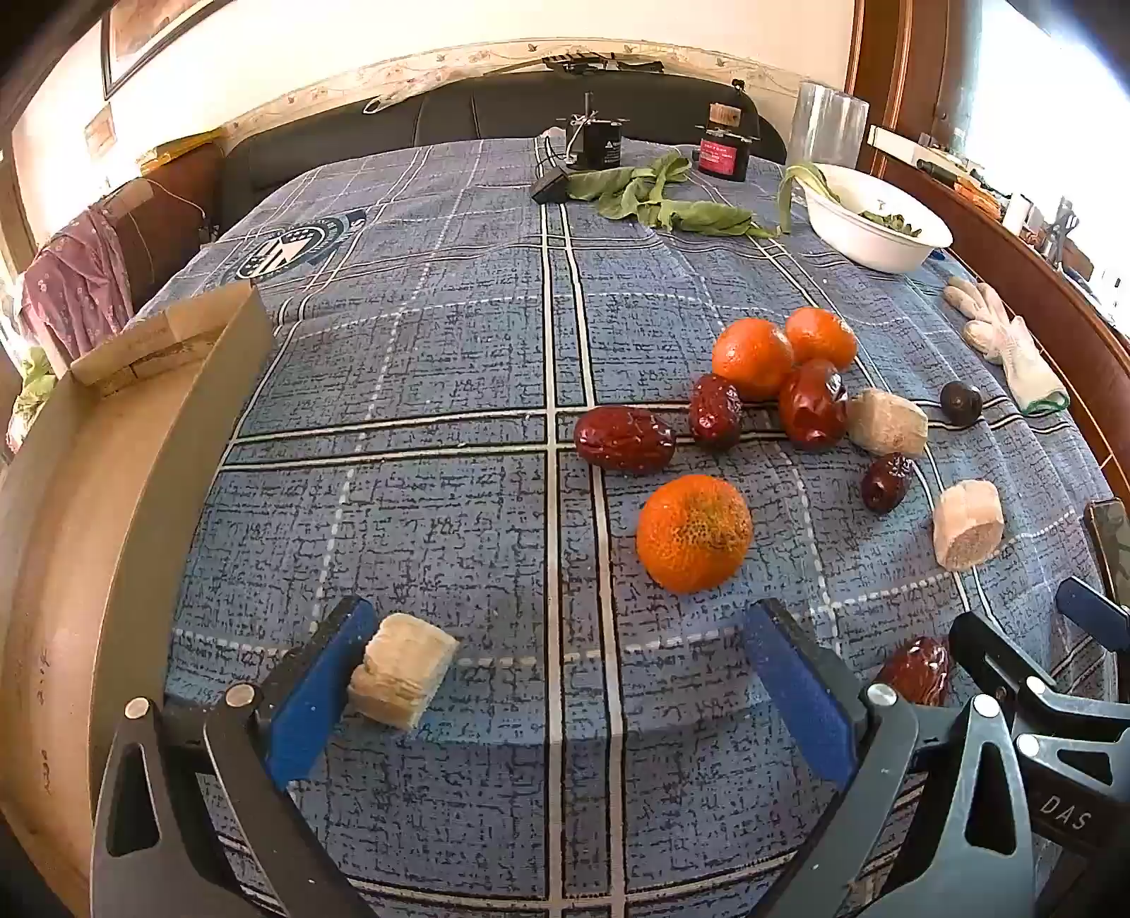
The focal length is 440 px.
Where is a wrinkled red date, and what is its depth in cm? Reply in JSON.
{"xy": [618, 438], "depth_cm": 13.4}
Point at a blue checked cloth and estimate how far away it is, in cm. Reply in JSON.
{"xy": [598, 760], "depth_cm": 8.9}
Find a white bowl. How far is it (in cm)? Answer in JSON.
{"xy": [869, 243], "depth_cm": 23.3}
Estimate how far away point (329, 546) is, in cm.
12.3
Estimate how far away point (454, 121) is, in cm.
88.3
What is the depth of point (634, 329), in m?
0.186
